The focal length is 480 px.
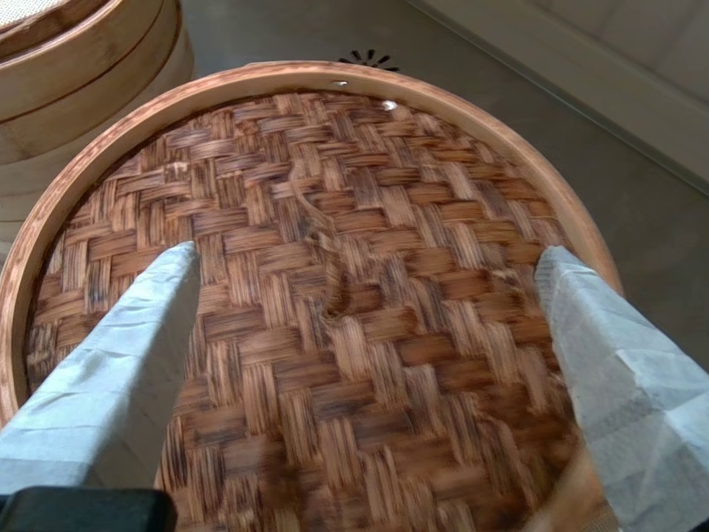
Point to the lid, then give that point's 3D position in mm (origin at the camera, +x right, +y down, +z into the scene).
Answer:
[311,281], at (-19, 7, 211)

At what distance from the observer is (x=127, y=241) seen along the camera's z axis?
218 millimetres

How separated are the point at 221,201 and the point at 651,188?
0.493m

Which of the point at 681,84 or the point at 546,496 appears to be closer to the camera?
the point at 546,496

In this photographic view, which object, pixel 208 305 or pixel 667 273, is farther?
pixel 667 273

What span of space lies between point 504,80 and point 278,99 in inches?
17.33

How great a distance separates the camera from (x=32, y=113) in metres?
0.268

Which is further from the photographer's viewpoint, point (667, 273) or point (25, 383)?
point (667, 273)

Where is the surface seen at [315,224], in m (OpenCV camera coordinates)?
(-0.019, -0.019, 0.226)

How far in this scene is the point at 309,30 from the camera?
0.665 metres

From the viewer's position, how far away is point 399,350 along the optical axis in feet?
0.657

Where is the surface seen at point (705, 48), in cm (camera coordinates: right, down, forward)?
(37.2, -23.1, 52.7)

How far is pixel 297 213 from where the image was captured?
0.229 metres

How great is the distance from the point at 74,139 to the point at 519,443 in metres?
0.306

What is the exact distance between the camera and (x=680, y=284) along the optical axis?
480 millimetres

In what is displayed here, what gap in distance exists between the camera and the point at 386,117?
26.8 centimetres

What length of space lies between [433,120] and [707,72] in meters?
0.455

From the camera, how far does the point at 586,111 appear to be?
591 mm
